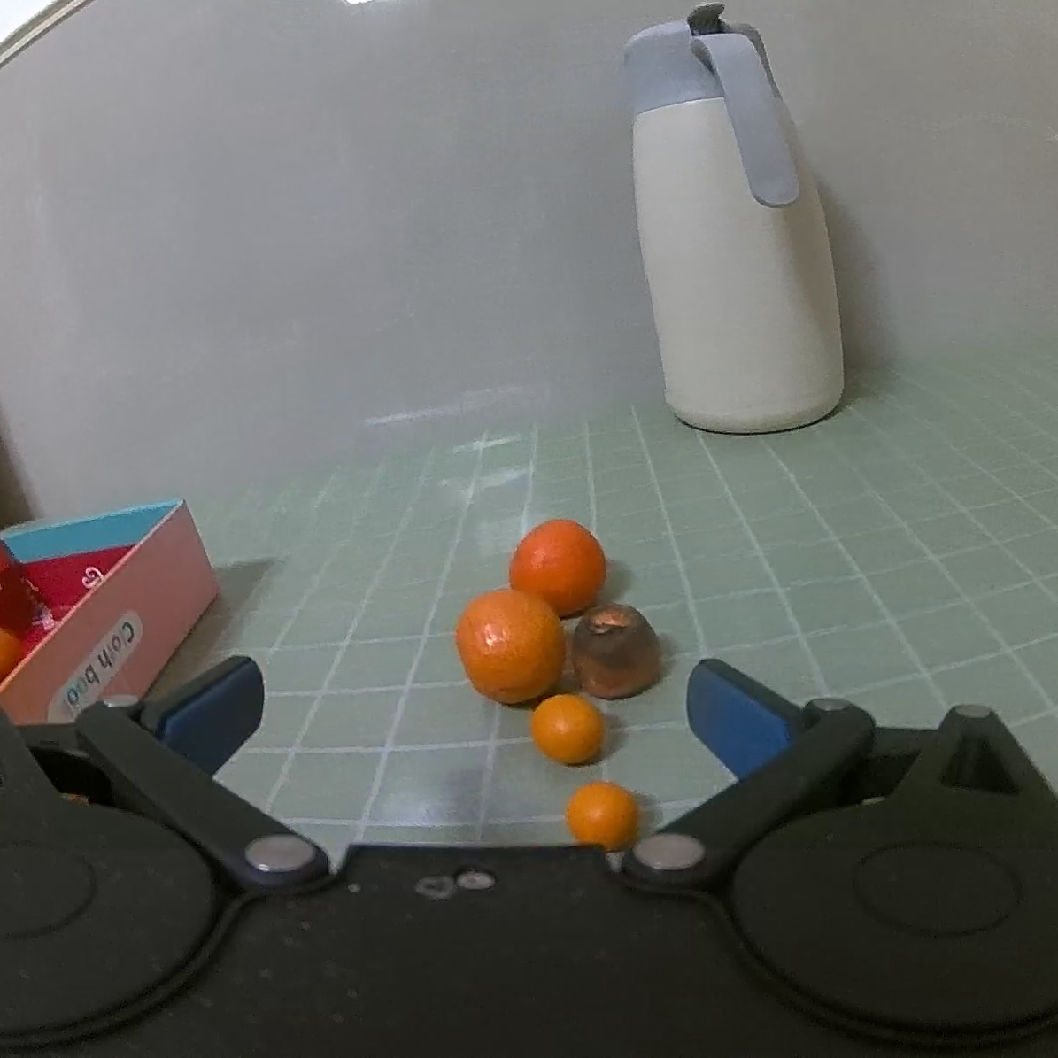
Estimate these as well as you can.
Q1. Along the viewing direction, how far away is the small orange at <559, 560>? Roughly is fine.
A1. 10 inches

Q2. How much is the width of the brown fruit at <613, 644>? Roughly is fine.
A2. 1 inch

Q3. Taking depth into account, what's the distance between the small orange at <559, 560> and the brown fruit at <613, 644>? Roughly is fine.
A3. 2 inches

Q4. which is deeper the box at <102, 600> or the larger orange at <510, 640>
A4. the box

